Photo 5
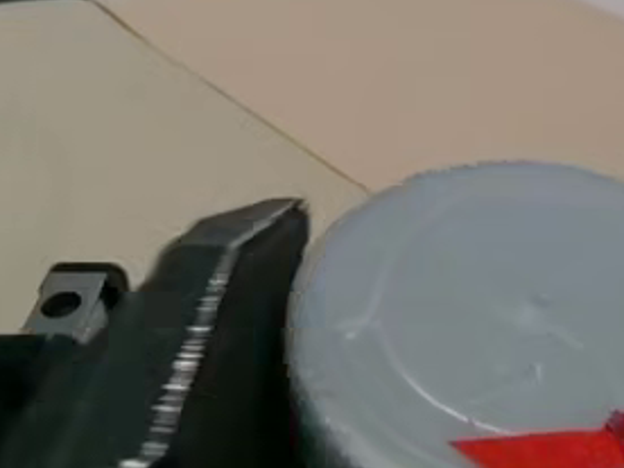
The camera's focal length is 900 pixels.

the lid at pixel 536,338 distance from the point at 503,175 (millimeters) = 24
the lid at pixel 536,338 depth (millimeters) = 75
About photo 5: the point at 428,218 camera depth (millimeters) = 87
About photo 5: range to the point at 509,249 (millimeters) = 83
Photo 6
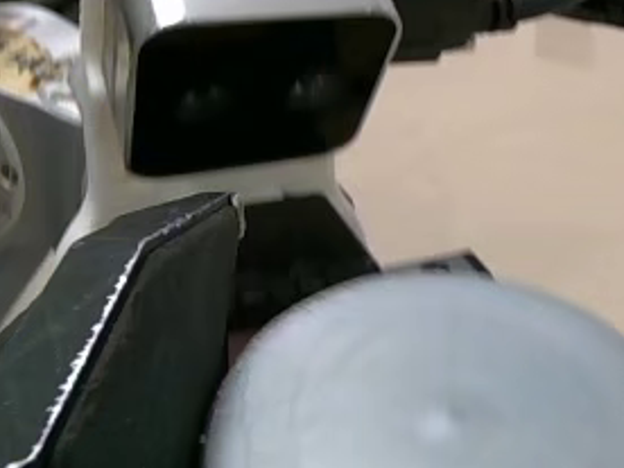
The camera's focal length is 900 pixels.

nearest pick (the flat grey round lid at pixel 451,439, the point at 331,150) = flat grey round lid at pixel 451,439
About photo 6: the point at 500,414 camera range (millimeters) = 85
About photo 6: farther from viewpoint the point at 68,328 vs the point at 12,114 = point at 12,114
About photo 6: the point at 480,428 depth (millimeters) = 84
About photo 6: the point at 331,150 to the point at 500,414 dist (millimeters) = 91
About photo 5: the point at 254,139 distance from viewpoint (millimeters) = 511
